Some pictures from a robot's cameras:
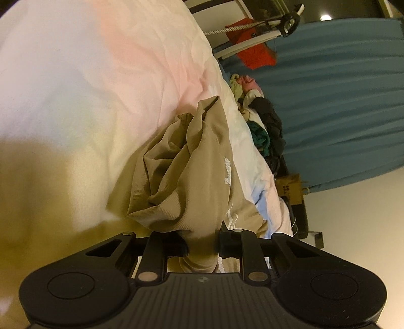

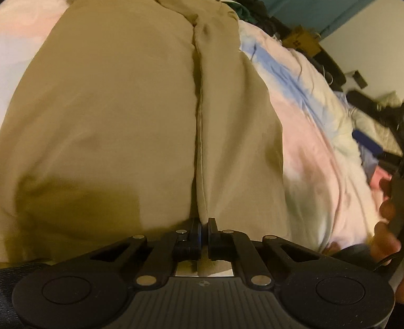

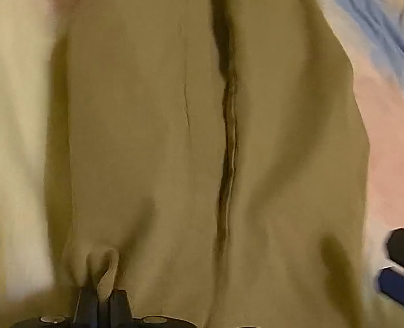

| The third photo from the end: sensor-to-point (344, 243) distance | 4 ft |
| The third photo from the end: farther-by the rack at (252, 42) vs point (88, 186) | 2 ft |
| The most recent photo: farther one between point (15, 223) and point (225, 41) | point (225, 41) |
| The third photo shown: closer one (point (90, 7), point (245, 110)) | point (90, 7) |
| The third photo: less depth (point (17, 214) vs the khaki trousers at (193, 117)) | point (17, 214) |
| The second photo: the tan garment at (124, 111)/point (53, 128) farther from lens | the tan garment at (124, 111) |
